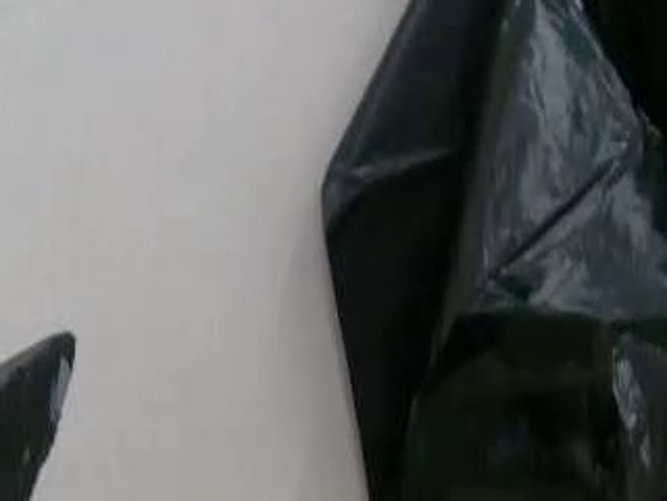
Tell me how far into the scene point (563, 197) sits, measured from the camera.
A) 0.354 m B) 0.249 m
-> A
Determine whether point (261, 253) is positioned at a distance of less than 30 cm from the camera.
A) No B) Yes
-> A
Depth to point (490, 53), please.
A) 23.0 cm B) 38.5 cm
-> B
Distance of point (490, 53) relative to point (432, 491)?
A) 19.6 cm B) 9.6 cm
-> A
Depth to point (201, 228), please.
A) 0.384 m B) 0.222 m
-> A
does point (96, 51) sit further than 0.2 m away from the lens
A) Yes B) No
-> A
